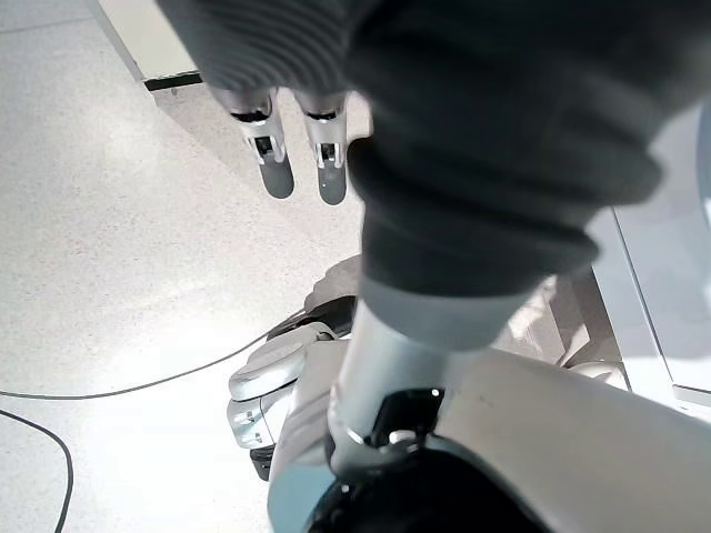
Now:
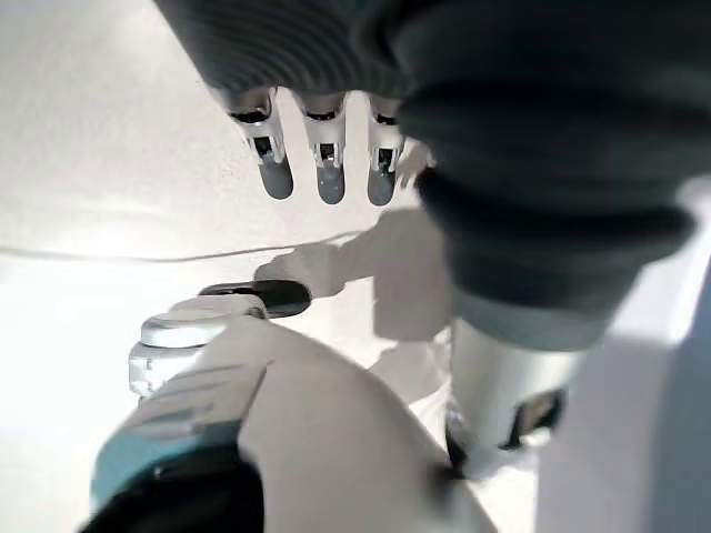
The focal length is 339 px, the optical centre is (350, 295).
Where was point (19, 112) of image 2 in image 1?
[60, 246]
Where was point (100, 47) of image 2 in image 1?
[104, 162]
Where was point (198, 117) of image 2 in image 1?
[208, 186]
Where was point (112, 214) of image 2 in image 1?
[171, 301]
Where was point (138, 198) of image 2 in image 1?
[186, 278]
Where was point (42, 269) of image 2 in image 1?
[132, 373]
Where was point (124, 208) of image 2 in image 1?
[179, 291]
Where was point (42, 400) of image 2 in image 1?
[175, 490]
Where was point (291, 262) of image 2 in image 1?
[337, 280]
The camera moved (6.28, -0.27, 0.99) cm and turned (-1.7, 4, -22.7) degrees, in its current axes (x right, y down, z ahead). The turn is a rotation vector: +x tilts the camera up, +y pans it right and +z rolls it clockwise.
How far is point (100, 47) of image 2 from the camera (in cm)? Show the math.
Same point in image 1: (104, 162)
Lens distortion: small
Corrected for the turn = (104, 162) rotated by (1.7, -4, 22.7) degrees = (141, 48)
Shift in x = 141 - 100 = 41 px
Pixels from centre = 141 - 350 = -209 px
Depth = (focal length * move right - pixels from centre * move ahead) / shift = (339 * 6.28 - (-209) * 0.99) / 41 = (2128.92 - (-206.91)) / 41 = 2335.83 / 41 = 57.0 cm
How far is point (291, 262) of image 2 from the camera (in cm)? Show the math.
Same point in image 1: (337, 280)
Lens distortion: small
Corrected for the turn = (337, 280) rotated by (1.7, -4, 22.7) degrees = (323, 262)
Shift in x = 323 - 291 = 32 px
Pixels from centre = 323 - 350 = -27 px
Depth = (focal length * move right - pixels from centre * move ahead) / shift = (339 * 6.28 - (-27) * 0.99) / 32 = (2128.92 - (-26.73)) / 32 = 2155.65 / 32 = 67.4 cm
